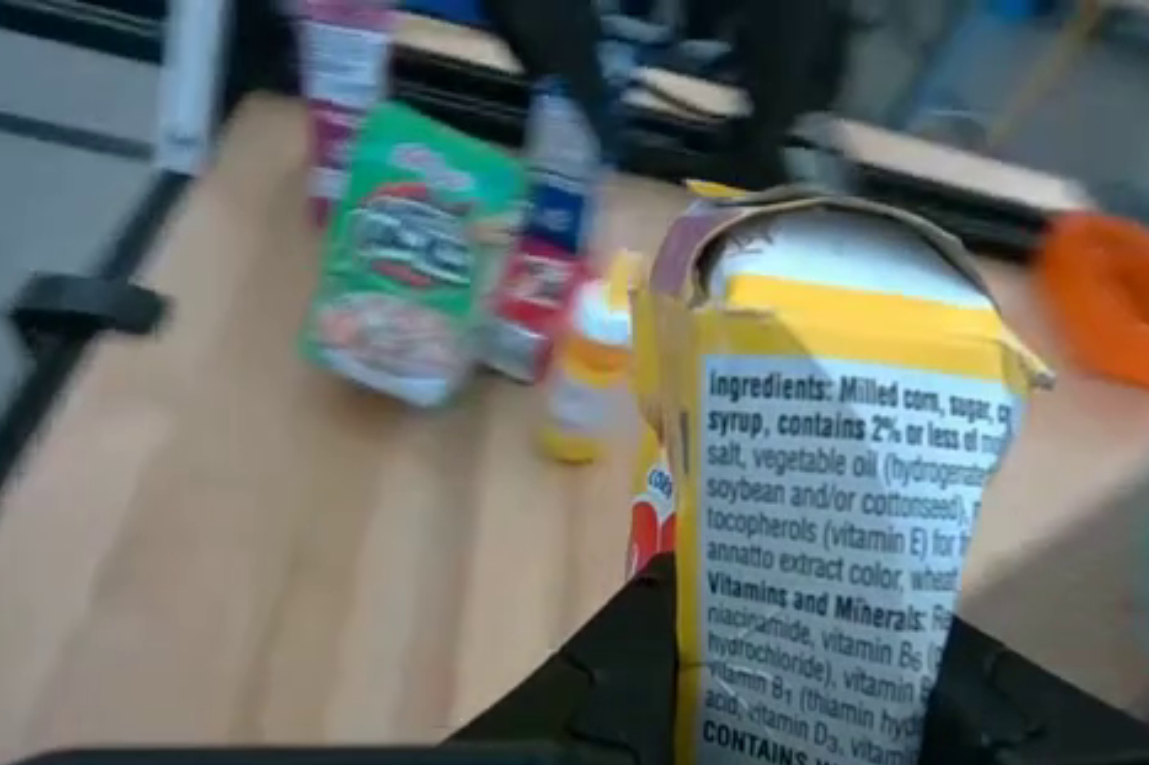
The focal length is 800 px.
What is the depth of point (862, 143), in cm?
71.9
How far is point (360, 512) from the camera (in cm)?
35.4
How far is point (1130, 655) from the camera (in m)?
0.207
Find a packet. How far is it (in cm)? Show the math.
Pixel: (429, 210)
Edge pixels: (372, 387), (453, 132)
Apparent size = √((453 − 372)² + (387 − 132)²) = 268 px
True size ≈ 12.0 cm
Distance from the camera = focal length × true size ÷ apparent size = 800 × 12.0 ÷ 268 = 35.8 cm
